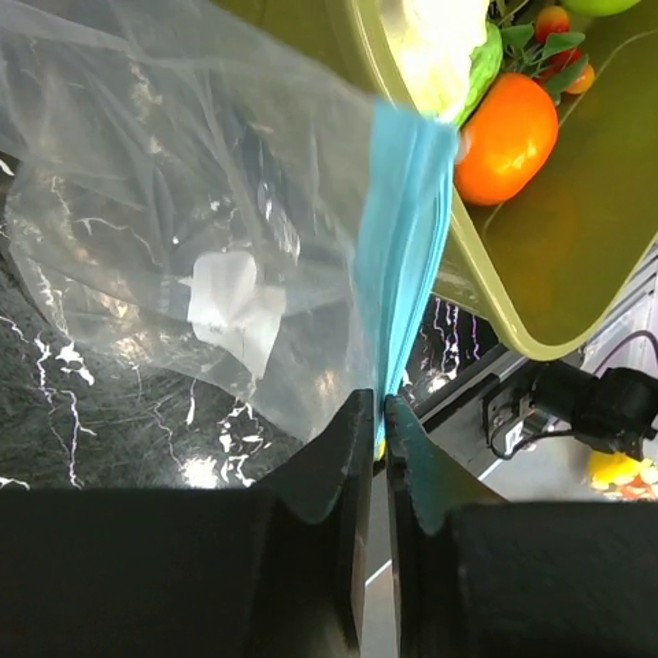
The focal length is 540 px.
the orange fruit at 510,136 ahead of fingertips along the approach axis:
21.6 centimeters
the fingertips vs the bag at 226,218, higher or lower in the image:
lower
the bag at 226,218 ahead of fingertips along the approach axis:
15.4 centimeters
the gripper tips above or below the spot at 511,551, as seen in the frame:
above
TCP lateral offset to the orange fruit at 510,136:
7.5 centimeters to the right
